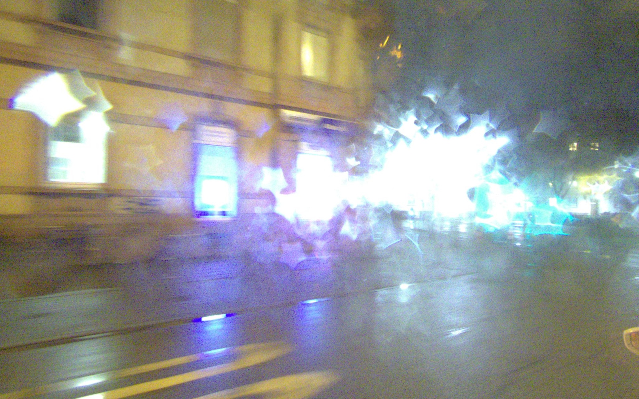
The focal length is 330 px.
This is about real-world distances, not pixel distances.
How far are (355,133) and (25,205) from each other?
9.69 m

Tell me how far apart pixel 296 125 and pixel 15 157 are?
23.4 ft

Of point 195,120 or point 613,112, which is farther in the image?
point 613,112

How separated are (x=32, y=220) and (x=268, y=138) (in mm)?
6247

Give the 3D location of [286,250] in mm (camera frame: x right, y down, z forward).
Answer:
(-1121, 1471, 10332)

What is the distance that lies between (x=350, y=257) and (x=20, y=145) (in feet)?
27.5

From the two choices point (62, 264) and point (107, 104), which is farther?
point (107, 104)

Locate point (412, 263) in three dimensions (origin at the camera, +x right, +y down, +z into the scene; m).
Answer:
(2.41, 1.59, 8.71)

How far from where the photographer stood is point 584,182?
1695 cm

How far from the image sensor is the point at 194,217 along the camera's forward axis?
31.4ft

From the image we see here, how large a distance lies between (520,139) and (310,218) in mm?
57880

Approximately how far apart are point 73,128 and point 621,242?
2127 centimetres

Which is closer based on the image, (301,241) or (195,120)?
(195,120)

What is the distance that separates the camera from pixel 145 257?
858 centimetres

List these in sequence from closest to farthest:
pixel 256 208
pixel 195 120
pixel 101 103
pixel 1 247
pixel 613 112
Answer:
pixel 1 247 < pixel 101 103 < pixel 195 120 < pixel 256 208 < pixel 613 112

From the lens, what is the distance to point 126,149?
28.0 feet

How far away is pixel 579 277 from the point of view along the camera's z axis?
7212mm

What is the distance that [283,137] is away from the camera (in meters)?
10.6

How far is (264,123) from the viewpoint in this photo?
1050 cm

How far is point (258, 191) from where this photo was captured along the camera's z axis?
10340 millimetres

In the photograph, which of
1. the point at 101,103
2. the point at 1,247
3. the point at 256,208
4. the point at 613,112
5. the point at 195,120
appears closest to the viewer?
the point at 1,247

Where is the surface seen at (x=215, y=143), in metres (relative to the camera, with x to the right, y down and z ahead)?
(-3.31, -1.74, 10.22)

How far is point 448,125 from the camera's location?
29.5ft
